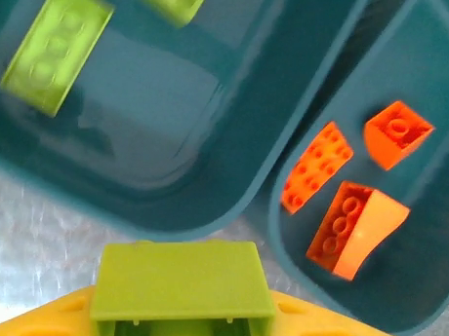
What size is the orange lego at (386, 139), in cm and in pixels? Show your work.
Real size ~ 4.2 cm
Opposite edges: (371, 155), (414, 112)
Size in pixels = sqrt((414 - 371)**2 + (155 - 112)**2) = 61 px
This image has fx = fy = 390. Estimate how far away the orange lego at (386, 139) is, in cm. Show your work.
Depth = focal length * real size / size in pixels = 390 * 4.2 / 61 = 26.9 cm
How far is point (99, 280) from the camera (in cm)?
7.5
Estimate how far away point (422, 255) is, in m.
0.28
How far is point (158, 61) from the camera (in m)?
0.23
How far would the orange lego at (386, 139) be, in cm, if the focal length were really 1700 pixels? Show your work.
Depth = focal length * real size / size in pixels = 1700 * 4.2 / 61 = 117.0 cm
